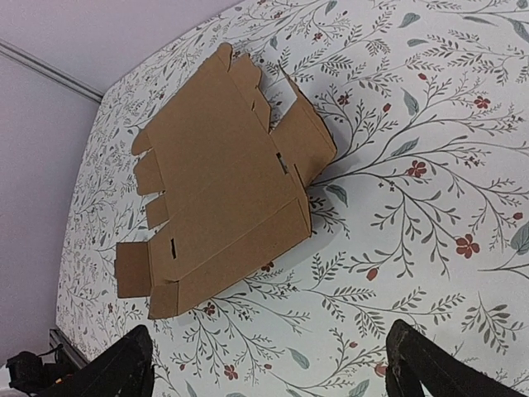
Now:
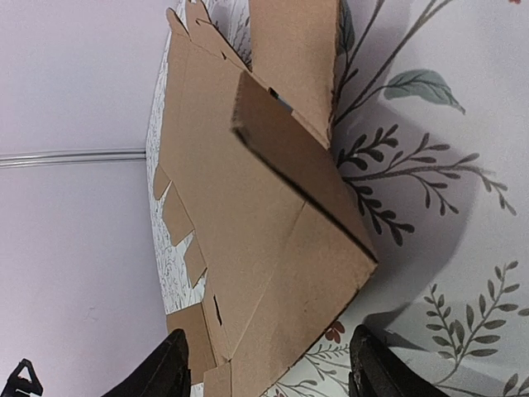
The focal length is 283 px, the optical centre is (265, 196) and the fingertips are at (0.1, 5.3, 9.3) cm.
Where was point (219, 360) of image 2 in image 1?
[156, 282]
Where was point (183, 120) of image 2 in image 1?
[191, 117]
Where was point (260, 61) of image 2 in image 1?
[281, 137]
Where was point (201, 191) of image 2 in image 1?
[187, 170]
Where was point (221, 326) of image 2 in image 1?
[174, 259]
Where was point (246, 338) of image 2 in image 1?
[203, 266]
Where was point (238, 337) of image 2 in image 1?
[194, 265]
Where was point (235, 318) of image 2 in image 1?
[195, 254]
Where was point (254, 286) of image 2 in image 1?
[227, 237]
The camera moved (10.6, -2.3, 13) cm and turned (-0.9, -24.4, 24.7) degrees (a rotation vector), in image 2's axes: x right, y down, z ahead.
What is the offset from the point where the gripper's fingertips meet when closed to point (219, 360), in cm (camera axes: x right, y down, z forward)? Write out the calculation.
Same point in image 1: (156, 282)
Lens distortion: large, but it has little effect on this depth
With the camera's turn undone = (156, 282) rotated by (0.9, 24.4, -24.7) degrees = (320, 285)
Parallax in x = 320 - 219 = 101 px
Pixels from centre = 320 - 265 = 55 px
Depth = (focal length · move right - pixels from centre · move ahead) / parallax = (283 · 10.6 - 55 · 13) / 101 = (2999.8 - 715) / 101 = 2284.8 / 101 = 22.6 cm
Right of the camera ≈ -4.2 cm
Down from the camera ≈ 14.9 cm
Offset = (right, down, depth) - fingertips = (-4.2, 14.9, 22.6) - (0.1, 5.3, 9.3) = (-4.3, 9.6, 13.3) cm
Between the fingers? no
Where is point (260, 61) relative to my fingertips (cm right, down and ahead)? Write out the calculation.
Same point in image 1: (281, 137)
Lens distortion: large, but it has little effect on this depth
With the camera's turn undone = (281, 137) rotated by (0.9, 24.4, -24.7) degrees = (377, 97)
Parallax in x = 377 - 260 = 117 px
Pixels from centre = 377 - 265 = 112 px
Depth = (focal length · move right - pixels from centre · move ahead) / parallax = (283 · 10.6 - 112 · 13) / 117 = (2999.8 - 1456) / 117 = 1543.8 / 117 = 13.2 cm
Right of the camera ≈ -0.2 cm
Down from the camera ≈ -6.8 cm
Offset = (right, down, depth) - fingertips = (-0.2, -6.8, 13.2) - (0.1, 5.3, 9.3) = (-0.3, -12.1, 3.9) cm
Between the fingers? no
